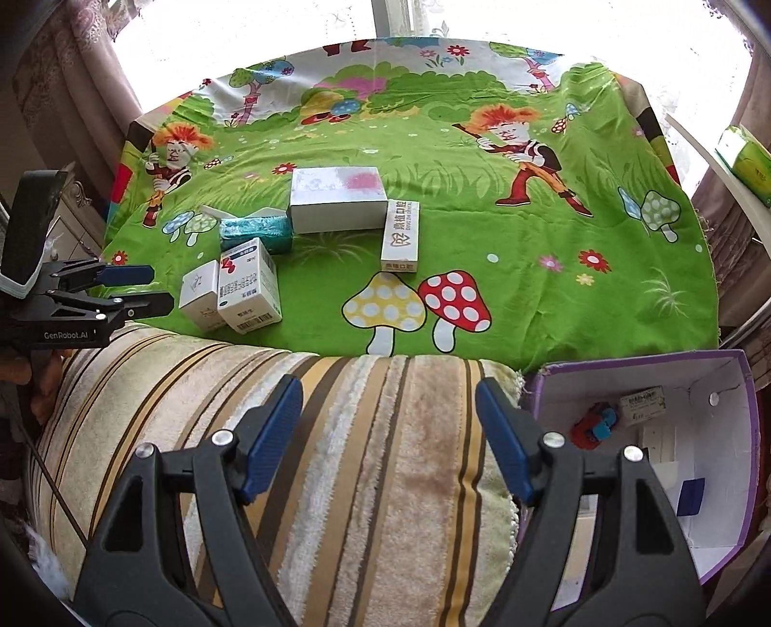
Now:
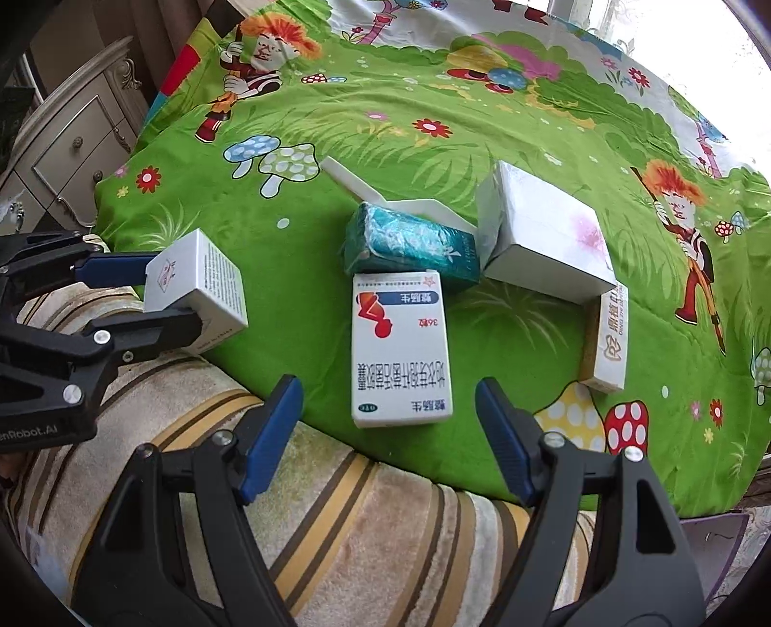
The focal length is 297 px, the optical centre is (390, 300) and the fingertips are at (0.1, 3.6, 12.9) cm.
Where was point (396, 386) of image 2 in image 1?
[235, 290]
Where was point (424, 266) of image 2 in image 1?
[252, 237]
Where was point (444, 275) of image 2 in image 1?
[265, 239]
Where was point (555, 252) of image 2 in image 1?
[327, 200]
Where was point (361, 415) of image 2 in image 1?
[220, 308]
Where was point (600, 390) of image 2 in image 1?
[402, 270]
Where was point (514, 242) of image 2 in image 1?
[291, 205]
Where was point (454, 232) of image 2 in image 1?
[274, 217]
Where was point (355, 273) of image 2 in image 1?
[222, 254]
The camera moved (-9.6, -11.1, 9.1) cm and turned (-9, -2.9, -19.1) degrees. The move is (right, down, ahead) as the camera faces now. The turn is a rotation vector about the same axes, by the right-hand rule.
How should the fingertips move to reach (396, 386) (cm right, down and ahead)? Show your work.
In image 1: (235, 290)
Lens distortion: significant, but it mostly cancels in the depth
With the camera's turn undone = (235, 290) rotated by (9, 2.9, 19.1) degrees = (268, 196)
Disparity in y = 196 - 386 = -190 px
Pixels from centre = 196 - 300 = -104 px
Depth = (focal length * move down - pixels from centre * move ahead) / disparity = (297 * (-11.1) - (-104) * 9.1) / (-190) = (-3296.7 - (-946.4)) / (-190) = -2350.3 / (-190) = 12.4 cm
Right of the camera = (x - centre x) * depth / focal length = (396 - 390) * 12.4 / 297 = 0.3 cm
Down from the camera = (y - centre y) * depth / focal length = (386 - 300) * 12.4 / 297 = 3.6 cm
Offset = (right, down, depth) - fingertips = (0.3, 3.6, 12.4) - (0.1, 3.6, 12.9) = (0.2, 0.0, -0.5) cm
Would the fingertips close on that exact spot? yes
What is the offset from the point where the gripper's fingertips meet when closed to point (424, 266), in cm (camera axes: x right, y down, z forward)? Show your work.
In image 1: (252, 237)
Lens distortion: too large to triangulate
Estimated depth: about 14.0 cm
Right of the camera = (x - centre x) * depth / focal length = (424 - 390) * 14.0 / 297 = 1.6 cm
Down from the camera = (y - centre y) * depth / focal length = (266 - 300) * 14.0 / 297 = -1.6 cm
Offset = (right, down, depth) - fingertips = (1.6, -1.6, 14.0) - (0.1, 3.6, 12.9) = (1.5, -5.2, 1.1) cm
Would the fingertips close on that exact spot? no
